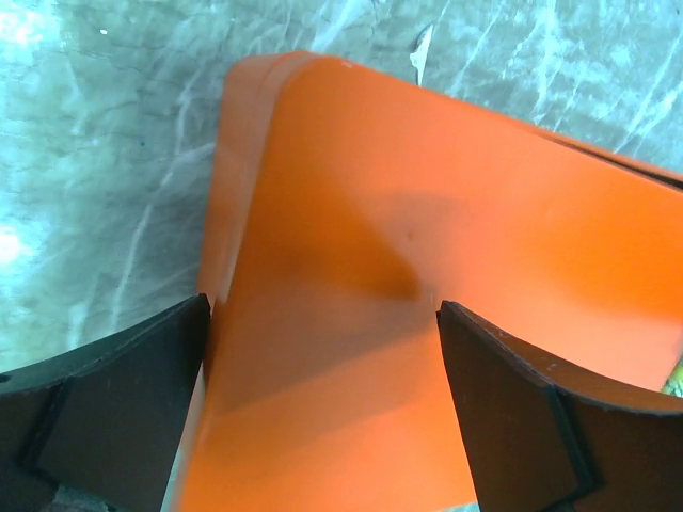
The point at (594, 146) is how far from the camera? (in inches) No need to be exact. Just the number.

11

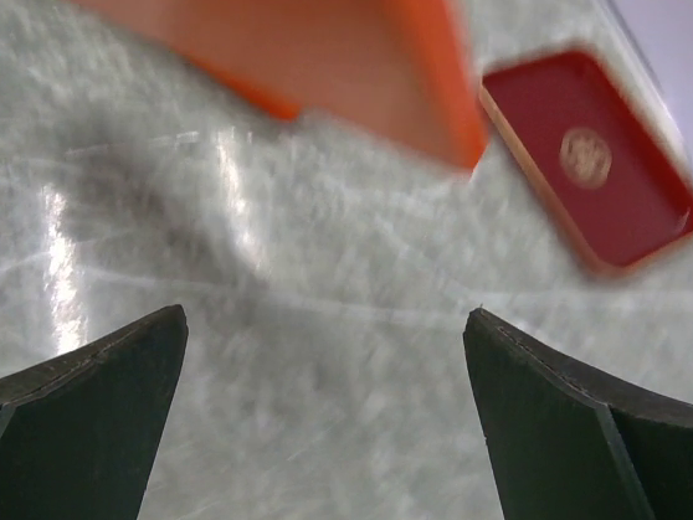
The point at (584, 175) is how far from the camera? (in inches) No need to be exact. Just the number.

19

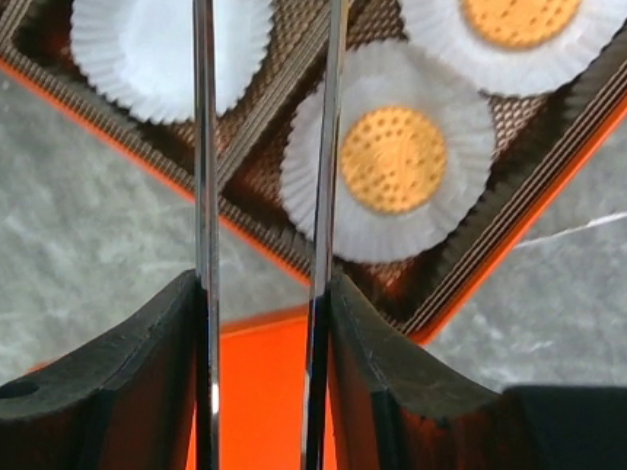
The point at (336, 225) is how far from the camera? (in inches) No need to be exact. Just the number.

11

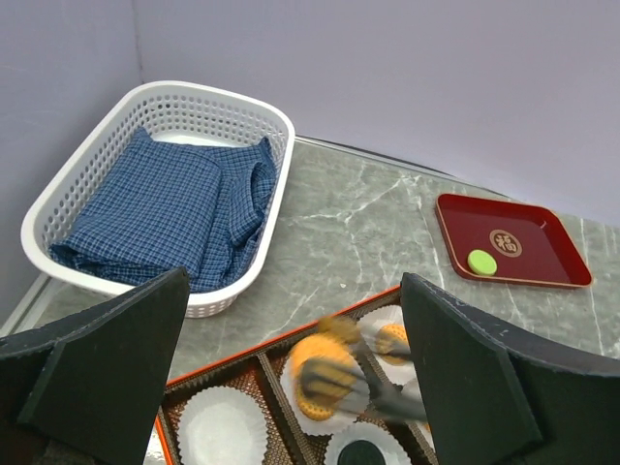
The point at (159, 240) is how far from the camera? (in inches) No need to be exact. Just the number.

17

